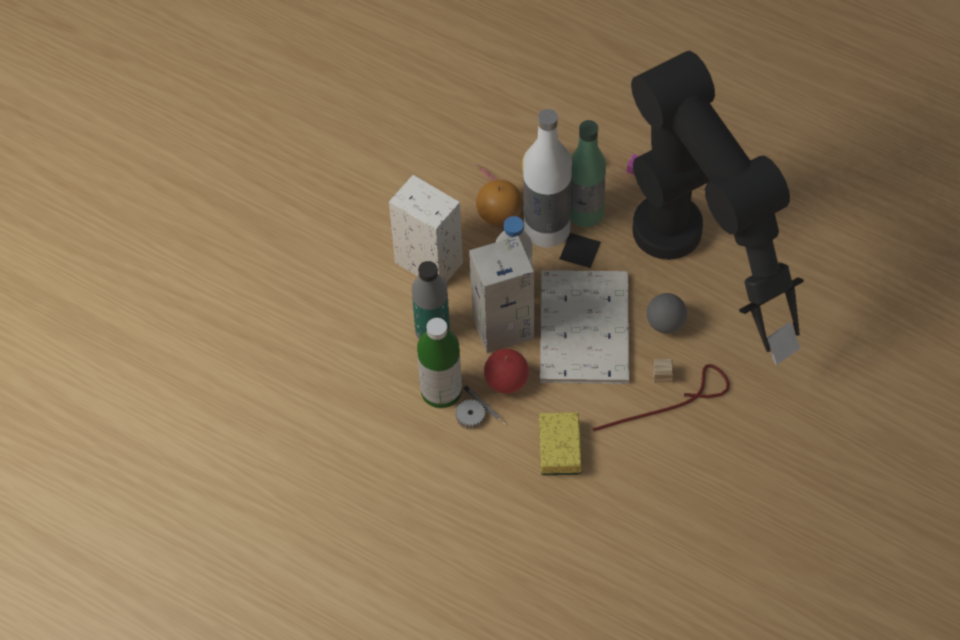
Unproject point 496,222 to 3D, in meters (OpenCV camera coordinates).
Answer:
(0.027, -0.158, 3.527)

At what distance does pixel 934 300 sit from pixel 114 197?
1353 millimetres

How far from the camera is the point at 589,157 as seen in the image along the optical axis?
3.42 m

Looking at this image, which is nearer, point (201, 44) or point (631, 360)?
point (631, 360)

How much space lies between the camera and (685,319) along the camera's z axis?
341.8cm

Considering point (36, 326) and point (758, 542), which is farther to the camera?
point (36, 326)

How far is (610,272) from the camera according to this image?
3.50 metres

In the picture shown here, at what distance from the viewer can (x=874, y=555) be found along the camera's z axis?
3.24m

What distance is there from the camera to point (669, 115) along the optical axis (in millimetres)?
3220

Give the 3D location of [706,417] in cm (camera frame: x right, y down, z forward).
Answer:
(35.1, 15.1, 336.6)

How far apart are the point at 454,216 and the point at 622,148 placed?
1.298 ft

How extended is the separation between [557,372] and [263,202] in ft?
1.93

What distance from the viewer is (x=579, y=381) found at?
340.3cm

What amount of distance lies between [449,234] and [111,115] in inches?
26.89

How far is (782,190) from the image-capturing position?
3.20 m

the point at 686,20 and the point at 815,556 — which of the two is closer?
the point at 815,556

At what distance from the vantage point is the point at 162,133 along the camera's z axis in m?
3.68

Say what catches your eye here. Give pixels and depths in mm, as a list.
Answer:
- sponge (560, 443): 3311 mm
- bottle (588, 178): 3443 mm
